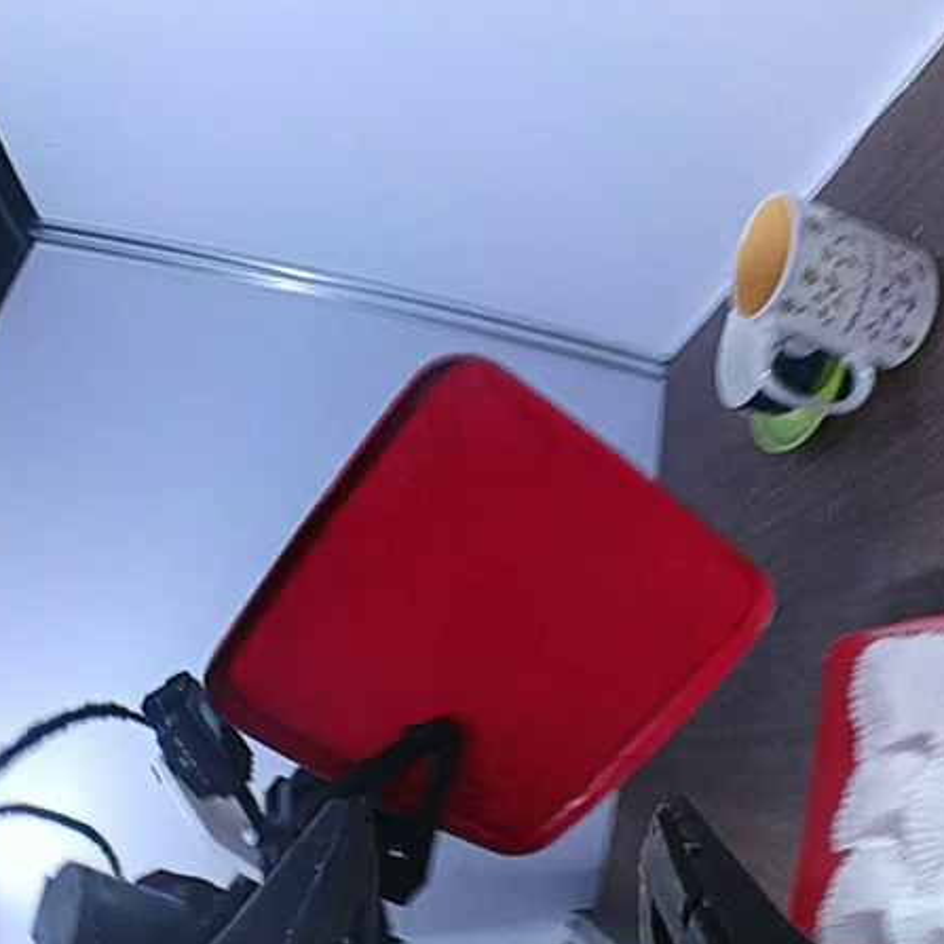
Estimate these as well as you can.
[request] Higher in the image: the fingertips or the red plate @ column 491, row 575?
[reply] the red plate @ column 491, row 575
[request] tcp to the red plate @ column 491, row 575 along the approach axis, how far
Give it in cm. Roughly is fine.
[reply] 18 centimeters
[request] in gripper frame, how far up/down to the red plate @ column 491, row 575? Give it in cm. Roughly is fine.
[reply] down: 8 centimeters
